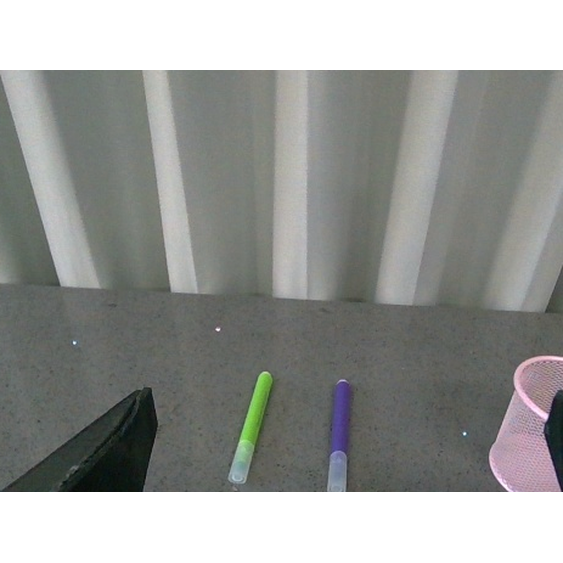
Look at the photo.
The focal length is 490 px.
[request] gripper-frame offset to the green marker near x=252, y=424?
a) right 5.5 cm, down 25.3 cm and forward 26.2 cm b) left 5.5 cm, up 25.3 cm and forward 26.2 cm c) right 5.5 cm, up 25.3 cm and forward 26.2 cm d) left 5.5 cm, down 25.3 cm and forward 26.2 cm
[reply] d
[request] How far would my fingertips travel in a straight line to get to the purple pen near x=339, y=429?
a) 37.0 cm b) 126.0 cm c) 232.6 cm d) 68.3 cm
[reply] a
